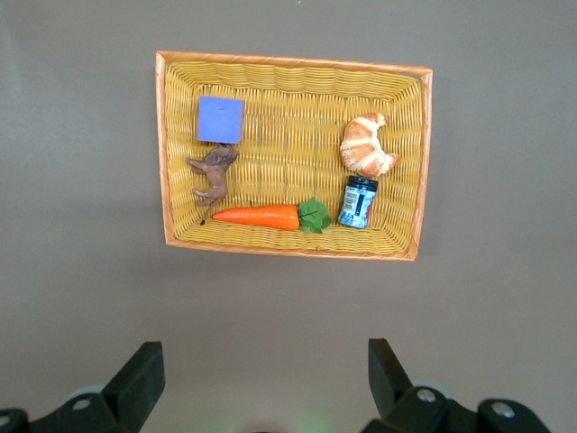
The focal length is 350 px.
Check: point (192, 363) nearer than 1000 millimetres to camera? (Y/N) Y
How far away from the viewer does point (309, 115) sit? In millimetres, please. 556
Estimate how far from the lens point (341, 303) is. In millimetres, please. 621
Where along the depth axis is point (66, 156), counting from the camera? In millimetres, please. 577
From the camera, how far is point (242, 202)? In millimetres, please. 584
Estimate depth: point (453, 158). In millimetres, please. 573
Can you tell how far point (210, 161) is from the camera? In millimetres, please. 546
